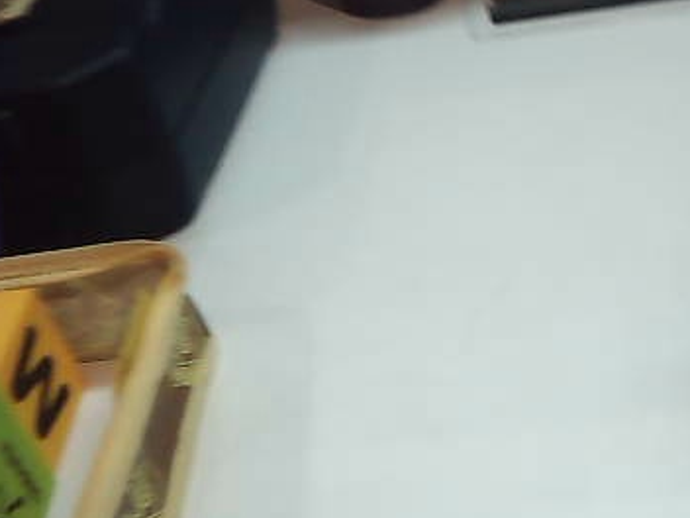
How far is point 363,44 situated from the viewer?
1.939 ft

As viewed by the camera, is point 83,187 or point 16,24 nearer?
point 83,187

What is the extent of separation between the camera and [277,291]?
0.399m

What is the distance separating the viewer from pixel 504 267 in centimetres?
38.2

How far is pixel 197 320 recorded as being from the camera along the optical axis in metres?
0.363

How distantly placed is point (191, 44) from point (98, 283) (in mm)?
158

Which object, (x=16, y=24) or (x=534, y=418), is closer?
(x=534, y=418)

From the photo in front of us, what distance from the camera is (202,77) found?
18.59 inches

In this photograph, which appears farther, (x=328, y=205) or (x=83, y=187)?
(x=328, y=205)

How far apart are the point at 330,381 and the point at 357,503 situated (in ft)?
0.203

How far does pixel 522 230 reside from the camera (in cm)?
40.1

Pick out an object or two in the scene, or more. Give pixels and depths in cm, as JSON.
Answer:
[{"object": "gold-rimmed tray", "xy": [93, 517], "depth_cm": 25.2}]

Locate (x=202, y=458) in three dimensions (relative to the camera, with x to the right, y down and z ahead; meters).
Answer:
(-0.052, 0.073, 0.327)

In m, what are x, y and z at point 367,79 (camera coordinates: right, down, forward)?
(0.014, -0.107, 0.549)

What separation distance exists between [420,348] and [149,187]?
15.8 cm

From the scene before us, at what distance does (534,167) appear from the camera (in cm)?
44.1

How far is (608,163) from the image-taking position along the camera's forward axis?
1.414ft

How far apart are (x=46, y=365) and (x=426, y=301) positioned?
149 millimetres
